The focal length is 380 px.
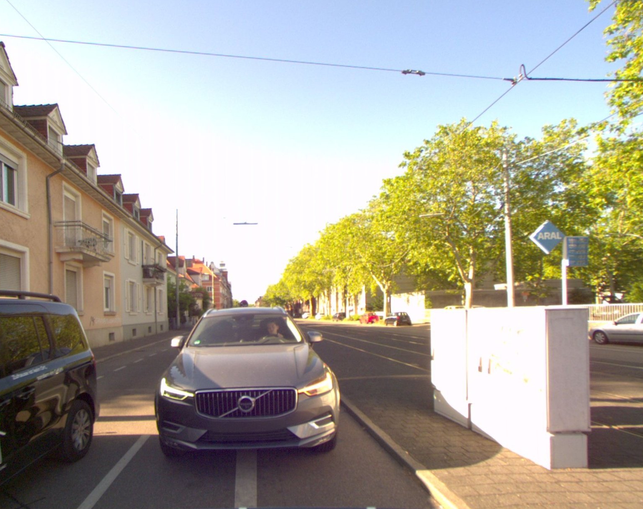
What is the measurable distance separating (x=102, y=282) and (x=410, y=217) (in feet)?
76.2

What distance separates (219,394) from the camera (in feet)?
10.5

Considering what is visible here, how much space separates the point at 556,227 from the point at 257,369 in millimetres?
28084

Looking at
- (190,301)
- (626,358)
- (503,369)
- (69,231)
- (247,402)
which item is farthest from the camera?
(190,301)

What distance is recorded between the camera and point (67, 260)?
43.3 feet

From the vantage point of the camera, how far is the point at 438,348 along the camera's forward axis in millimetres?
5315

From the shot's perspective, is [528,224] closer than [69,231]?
No

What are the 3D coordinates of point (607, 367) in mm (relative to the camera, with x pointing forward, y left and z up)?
(10778, -6883, -2904)

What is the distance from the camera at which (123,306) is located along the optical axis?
20.1 meters

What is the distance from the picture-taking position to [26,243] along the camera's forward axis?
11013 millimetres

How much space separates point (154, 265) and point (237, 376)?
2403 centimetres

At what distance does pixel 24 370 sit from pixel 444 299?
4740 centimetres

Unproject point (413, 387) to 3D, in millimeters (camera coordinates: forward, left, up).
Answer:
(7476, -1680, -2548)

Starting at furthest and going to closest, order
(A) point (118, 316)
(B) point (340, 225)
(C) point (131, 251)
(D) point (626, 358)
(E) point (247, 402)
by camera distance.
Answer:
(B) point (340, 225), (C) point (131, 251), (A) point (118, 316), (D) point (626, 358), (E) point (247, 402)

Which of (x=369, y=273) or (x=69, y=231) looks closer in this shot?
(x=69, y=231)

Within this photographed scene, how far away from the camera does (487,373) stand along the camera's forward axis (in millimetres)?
4271

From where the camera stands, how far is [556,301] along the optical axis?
49.7 metres

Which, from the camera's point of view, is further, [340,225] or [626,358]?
[340,225]

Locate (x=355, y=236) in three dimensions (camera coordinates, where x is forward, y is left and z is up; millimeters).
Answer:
(43898, -3071, 1728)

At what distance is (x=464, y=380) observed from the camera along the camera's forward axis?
4673 millimetres

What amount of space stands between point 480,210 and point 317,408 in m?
34.8

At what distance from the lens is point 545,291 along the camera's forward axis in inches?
1829

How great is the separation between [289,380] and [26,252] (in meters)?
12.0
